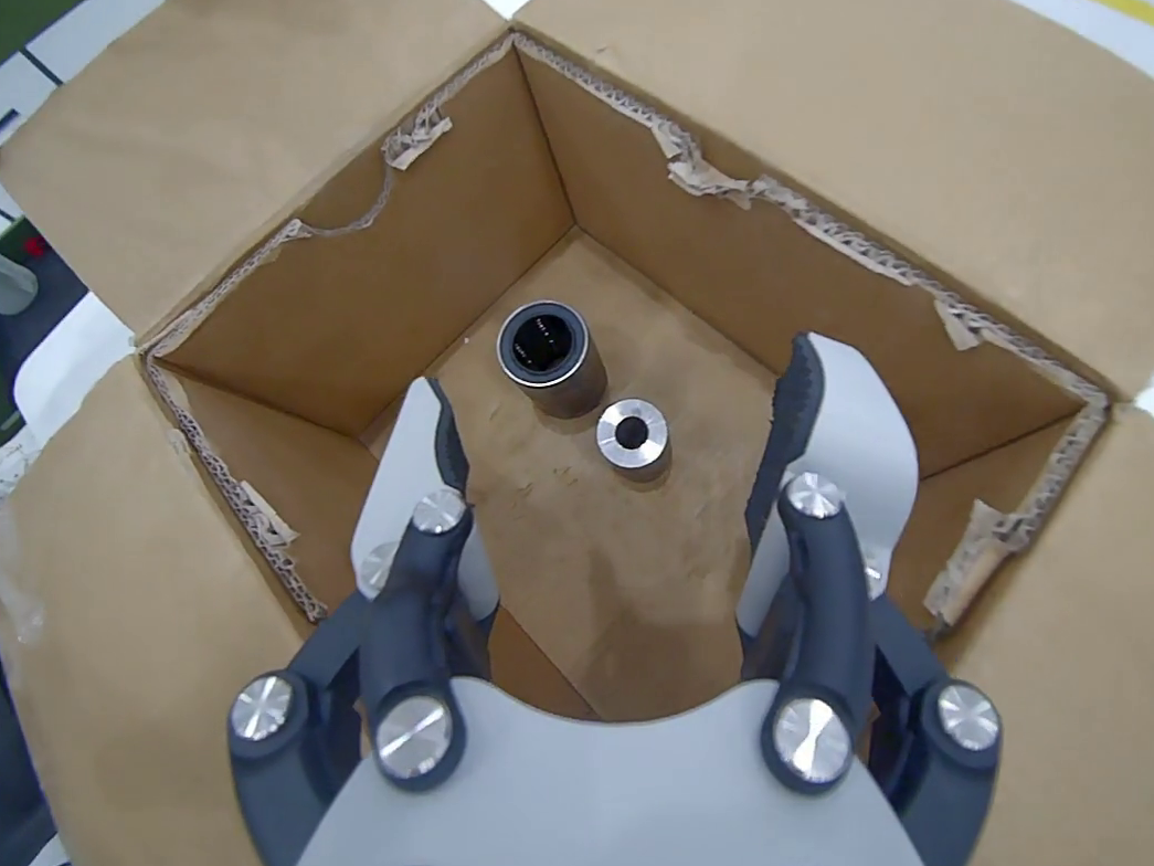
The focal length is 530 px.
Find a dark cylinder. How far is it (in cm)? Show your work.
Pixel: (544, 347)
Opposite edges: (524, 389), (586, 328)
Apparent size = √((586 - 524)² + (389 - 328)²) = 87 px
Actual size ≈ 4.6 cm
Distance from the camera = focal length · actual size / apparent size = 530 · 4.6 / 87 = 28.0 cm
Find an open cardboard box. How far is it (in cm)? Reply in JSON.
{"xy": [854, 102], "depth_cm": 19.9}
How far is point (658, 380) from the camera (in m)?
0.340
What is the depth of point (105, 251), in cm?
21.2
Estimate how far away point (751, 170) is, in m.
0.209
